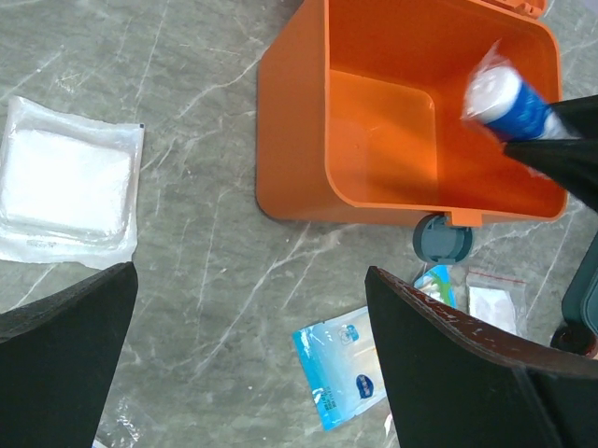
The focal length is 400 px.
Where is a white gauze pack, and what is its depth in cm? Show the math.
Pixel: (59, 218)
Edges: (52, 261), (84, 117)
Size in pixels = sqrt((84 - 52)^2 + (261 - 117)^2) = 148 px
Real size: about 10.5 cm
Distance = focal length * real size / size in pixels = 400 * 10.5 / 148 = 28.4 cm
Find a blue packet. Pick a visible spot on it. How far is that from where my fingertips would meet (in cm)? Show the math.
Where the fingertips would meet: pixel (249, 273), depth: about 14.9 cm
Blue packet: pixel (334, 344), depth: about 35.3 cm
Ahead = object depth - fingertip depth = 35.3 - 14.9 = 20.4 cm
Right of the fingertips: about 6.6 cm
Down from the fingertips: about 8.6 cm
Straight-line distance = sqrt(ahead^2 + right^2 + down^2) = sqrt(20.4^2 + 6.6^2 + 8.6^2) = 23.1 cm
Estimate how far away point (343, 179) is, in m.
0.376
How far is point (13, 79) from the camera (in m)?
0.279
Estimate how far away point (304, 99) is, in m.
0.256
